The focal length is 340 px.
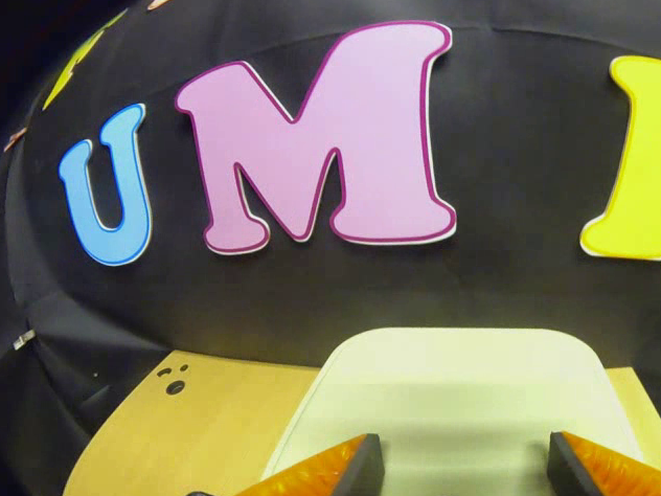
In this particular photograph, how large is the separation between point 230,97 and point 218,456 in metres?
0.61

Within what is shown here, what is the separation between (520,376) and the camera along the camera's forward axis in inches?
7.01

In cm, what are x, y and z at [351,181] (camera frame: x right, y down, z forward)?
(2.0, -8.5, 37.7)

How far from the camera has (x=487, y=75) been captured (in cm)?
27.2

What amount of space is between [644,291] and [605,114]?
0.919 feet

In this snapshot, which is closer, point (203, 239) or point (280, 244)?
point (280, 244)

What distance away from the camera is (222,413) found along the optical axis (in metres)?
0.59

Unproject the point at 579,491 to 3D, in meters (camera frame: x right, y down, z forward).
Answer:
(0.073, 0.091, 0.059)

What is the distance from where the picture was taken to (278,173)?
1.314ft

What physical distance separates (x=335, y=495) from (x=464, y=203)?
1.099 ft

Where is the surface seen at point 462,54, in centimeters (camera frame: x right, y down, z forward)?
(10.4, -22.9, 27.2)

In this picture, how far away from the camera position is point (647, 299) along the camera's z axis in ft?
0.98

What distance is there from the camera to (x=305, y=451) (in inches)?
6.28

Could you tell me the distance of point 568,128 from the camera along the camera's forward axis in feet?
0.86

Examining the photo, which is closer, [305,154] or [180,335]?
[305,154]

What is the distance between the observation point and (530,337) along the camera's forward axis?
0.21 meters

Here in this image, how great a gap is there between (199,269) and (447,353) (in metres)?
0.45

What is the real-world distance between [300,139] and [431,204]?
0.17 meters

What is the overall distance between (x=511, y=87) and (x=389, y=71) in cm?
12.4

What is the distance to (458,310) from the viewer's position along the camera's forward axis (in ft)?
1.38

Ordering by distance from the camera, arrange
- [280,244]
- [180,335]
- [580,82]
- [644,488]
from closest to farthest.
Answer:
[644,488] < [580,82] < [280,244] < [180,335]

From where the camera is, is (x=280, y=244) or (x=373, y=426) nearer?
(x=373, y=426)

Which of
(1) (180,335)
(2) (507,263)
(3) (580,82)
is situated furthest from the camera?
(1) (180,335)
